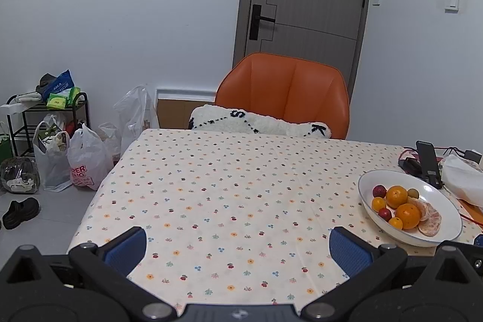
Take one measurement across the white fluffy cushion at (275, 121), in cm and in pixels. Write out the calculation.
Real size ≈ 45.7 cm
Endpoints: (190, 116), (327, 125)
Size in pixels = sqrt((327 - 190)^2 + (125 - 116)^2) = 137 px
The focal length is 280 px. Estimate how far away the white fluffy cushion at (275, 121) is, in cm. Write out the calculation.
Depth = focal length * real size / size in pixels = 280 * 45.7 / 137 = 93.4 cm
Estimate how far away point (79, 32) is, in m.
1.477
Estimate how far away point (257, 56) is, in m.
0.983
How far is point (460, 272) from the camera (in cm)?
6.5
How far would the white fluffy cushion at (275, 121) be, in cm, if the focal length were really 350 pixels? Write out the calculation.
Depth = focal length * real size / size in pixels = 350 * 45.7 / 137 = 116.8 cm
